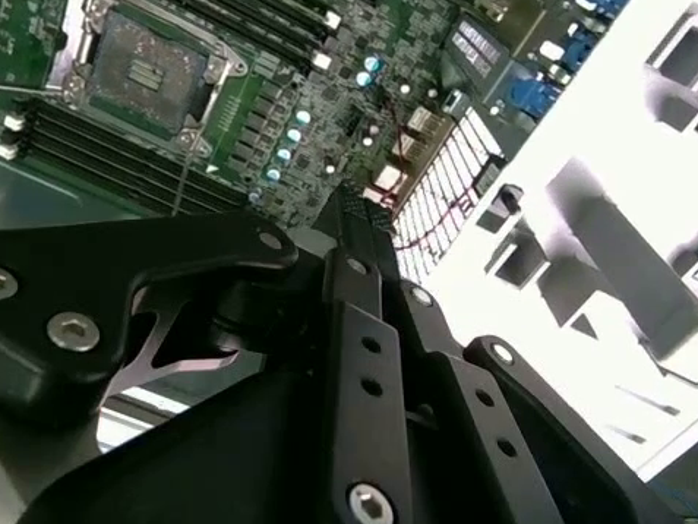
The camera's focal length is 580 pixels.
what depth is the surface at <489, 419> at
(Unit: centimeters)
8.9 cm.
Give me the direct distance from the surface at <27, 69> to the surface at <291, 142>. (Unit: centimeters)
16.1 cm.
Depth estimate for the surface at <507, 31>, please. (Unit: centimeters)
24.3 cm.
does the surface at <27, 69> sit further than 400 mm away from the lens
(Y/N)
N.
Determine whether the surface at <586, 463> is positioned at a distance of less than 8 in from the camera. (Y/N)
Y.
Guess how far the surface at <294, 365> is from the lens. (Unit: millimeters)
103 mm.
